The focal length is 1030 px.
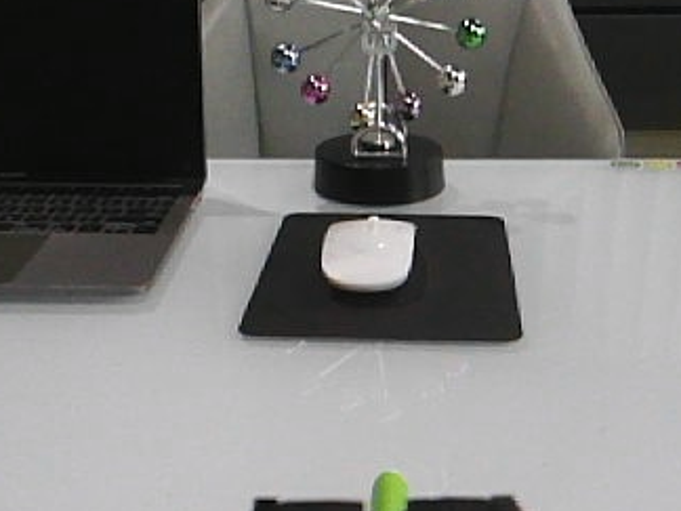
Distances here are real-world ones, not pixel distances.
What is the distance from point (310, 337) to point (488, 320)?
0.351 ft

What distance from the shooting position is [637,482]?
1.495 feet

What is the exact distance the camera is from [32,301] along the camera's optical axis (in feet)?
2.105

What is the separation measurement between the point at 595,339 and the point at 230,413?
0.216m

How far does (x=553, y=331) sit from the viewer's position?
0.596 m

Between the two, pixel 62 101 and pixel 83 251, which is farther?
pixel 62 101

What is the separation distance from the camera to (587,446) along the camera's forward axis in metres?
0.482

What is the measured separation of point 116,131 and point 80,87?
0.042 metres

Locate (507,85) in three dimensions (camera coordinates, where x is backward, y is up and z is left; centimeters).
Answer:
(-101.6, 16.6, -16.4)

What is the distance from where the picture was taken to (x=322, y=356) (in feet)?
1.877

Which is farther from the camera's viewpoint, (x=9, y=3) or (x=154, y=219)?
(x=9, y=3)

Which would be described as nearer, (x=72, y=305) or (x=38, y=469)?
(x=38, y=469)

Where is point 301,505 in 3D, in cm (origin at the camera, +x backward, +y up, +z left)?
(-11.3, -2.8, 0.4)

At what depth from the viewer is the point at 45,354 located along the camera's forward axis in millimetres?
577

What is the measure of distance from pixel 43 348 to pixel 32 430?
89mm

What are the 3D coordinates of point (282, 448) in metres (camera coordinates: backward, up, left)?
(-0.485, -0.091, 0.027)

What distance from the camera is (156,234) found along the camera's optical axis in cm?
71.9

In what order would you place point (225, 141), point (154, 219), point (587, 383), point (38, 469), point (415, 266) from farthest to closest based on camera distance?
point (225, 141) > point (154, 219) > point (415, 266) > point (587, 383) > point (38, 469)

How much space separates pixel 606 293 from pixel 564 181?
8.79 inches

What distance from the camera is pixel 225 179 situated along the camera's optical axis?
0.866 meters

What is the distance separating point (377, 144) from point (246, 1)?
0.926 feet

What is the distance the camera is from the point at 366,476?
0.463 meters

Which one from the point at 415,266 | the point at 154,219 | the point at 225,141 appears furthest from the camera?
the point at 225,141
